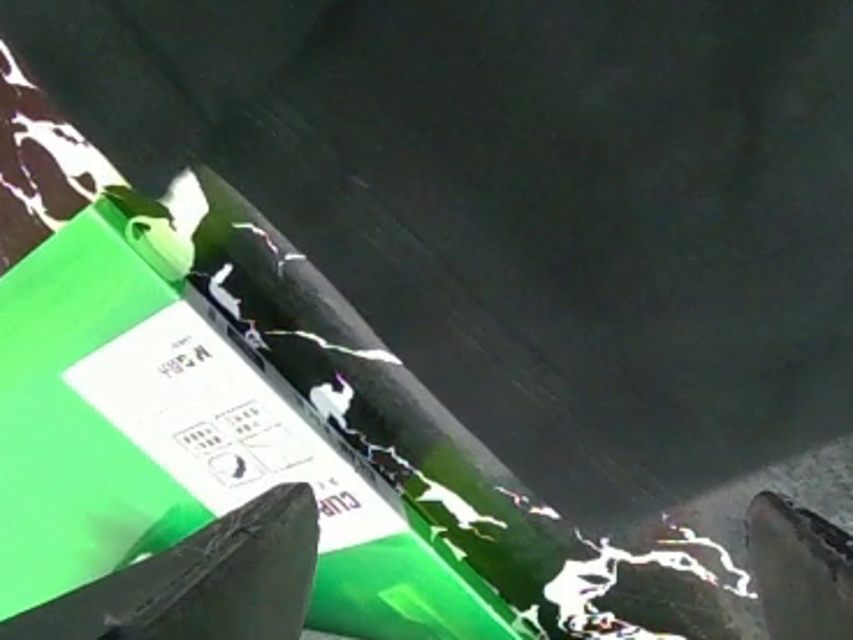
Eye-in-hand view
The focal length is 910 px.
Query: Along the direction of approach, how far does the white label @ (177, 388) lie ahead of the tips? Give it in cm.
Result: 4.6
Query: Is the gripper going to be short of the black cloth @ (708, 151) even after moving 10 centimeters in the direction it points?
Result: Nope.
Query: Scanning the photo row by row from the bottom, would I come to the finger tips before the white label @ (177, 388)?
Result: Yep.
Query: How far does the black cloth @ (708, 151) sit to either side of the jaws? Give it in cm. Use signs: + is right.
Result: +2.9
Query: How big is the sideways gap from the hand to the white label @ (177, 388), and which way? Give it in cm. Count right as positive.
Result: -7.8
